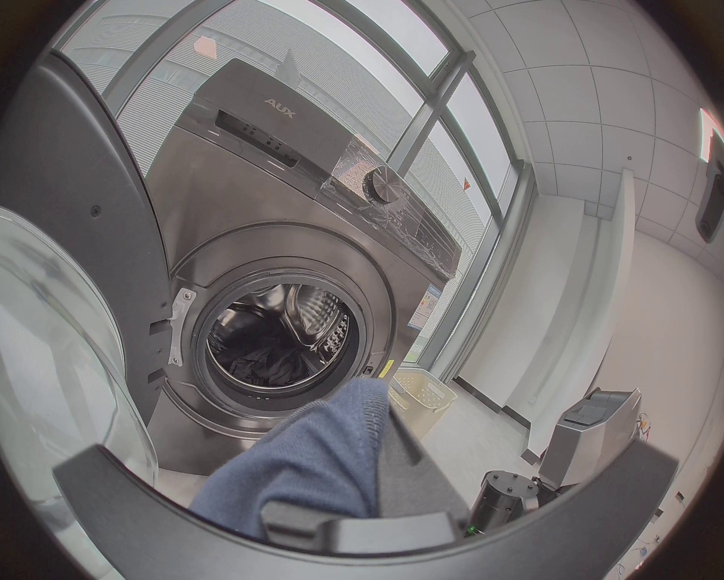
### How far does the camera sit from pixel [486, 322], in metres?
2.12 m.

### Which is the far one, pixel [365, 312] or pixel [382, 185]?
Pixel [365, 312].

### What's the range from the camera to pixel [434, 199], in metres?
1.39 m.

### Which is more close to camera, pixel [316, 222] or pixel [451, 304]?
Pixel [316, 222].

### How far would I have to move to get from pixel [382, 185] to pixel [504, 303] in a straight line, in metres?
2.53 m.

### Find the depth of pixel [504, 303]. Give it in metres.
2.09 m.

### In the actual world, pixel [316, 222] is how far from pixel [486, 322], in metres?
2.48 m.

